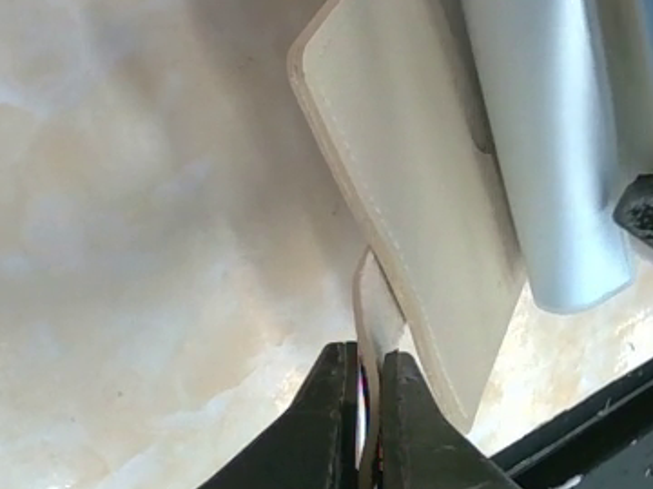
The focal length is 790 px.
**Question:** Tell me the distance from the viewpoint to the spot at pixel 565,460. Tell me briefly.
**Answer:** Somewhere near 29.2 cm.

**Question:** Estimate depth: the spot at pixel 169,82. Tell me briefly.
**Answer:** Its depth is about 16.2 cm.

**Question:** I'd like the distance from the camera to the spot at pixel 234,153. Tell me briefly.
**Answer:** Around 17.5 cm.

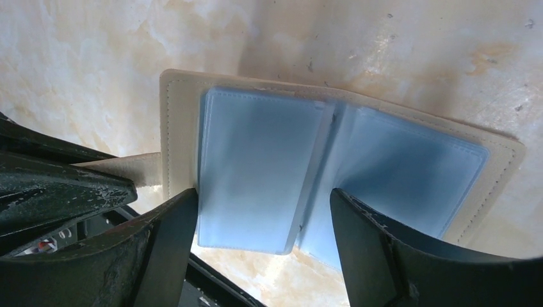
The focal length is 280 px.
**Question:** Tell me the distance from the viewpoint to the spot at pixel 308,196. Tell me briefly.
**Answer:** Somewhere near 14.8 cm.

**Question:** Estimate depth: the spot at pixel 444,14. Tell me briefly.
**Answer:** Its depth is about 10.8 cm.

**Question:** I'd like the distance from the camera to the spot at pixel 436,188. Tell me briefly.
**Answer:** Around 12.7 cm.

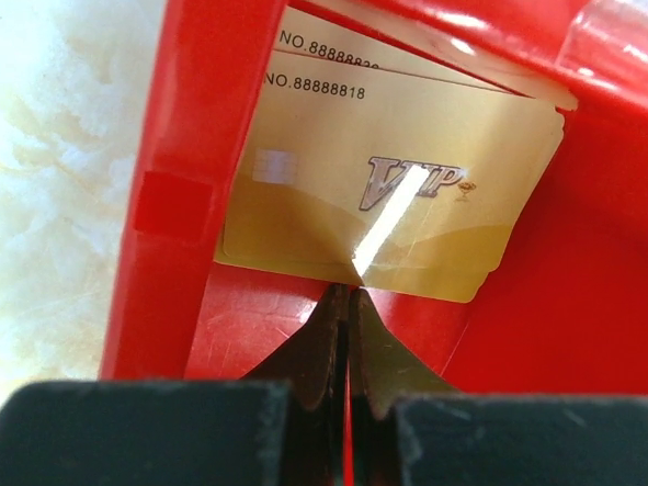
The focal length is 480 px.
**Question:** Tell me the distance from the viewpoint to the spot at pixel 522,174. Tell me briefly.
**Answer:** Somewhere near 13.7 cm.

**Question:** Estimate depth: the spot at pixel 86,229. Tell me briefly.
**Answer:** Its depth is about 13.1 cm.

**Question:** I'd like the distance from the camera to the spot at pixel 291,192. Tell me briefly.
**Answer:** Around 12.8 cm.

